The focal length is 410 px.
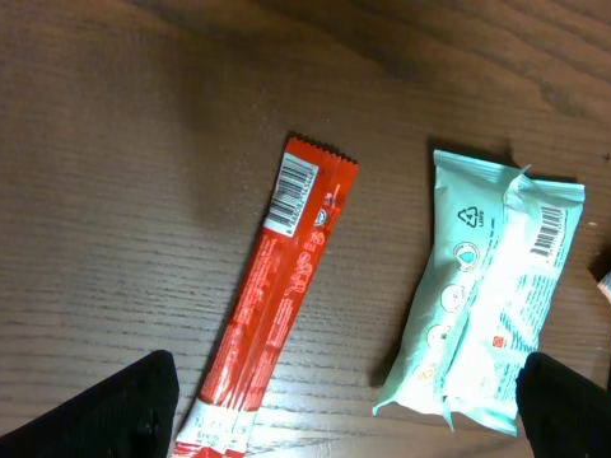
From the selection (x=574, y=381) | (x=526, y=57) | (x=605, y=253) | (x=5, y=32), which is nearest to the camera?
(x=574, y=381)

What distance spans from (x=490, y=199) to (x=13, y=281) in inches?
8.01

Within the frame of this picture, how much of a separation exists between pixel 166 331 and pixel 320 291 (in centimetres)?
7.1

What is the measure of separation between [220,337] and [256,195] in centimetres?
6.8

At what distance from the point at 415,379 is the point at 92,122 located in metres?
0.176

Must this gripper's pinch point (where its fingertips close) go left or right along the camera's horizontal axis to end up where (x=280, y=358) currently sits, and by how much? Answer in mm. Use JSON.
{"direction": "left", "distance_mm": 20}

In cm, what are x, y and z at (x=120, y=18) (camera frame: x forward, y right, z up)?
(16.7, -7.1, 8.2)

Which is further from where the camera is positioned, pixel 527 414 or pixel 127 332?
pixel 127 332

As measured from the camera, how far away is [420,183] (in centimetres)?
19.2

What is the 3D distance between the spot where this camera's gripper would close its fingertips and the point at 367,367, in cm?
12.0

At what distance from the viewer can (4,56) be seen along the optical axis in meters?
0.165

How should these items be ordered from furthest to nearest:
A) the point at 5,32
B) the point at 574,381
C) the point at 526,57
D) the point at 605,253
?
1. the point at 605,253
2. the point at 526,57
3. the point at 5,32
4. the point at 574,381

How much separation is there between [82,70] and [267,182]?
0.083 meters

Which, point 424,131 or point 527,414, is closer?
point 527,414

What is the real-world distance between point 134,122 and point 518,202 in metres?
0.168

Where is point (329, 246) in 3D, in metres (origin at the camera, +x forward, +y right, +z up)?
(0.193, 0.011, -0.008)

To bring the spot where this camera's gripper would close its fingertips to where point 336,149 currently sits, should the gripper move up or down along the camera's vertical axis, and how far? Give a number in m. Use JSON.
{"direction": "up", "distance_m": 0.070}

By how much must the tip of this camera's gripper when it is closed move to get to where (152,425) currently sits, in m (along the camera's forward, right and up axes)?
(-0.007, -0.039, -0.007)

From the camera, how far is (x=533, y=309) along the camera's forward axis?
191mm

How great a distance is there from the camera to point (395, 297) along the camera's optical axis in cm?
20.1

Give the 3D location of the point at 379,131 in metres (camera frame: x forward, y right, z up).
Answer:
(0.186, 0.034, 0.044)

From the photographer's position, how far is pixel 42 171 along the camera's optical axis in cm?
17.4

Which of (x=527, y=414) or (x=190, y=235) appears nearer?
(x=527, y=414)

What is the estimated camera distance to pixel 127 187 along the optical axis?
17.8 cm

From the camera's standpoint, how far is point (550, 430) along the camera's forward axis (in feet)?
0.254

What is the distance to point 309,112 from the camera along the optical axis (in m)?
0.181

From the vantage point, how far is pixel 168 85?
17.3 cm
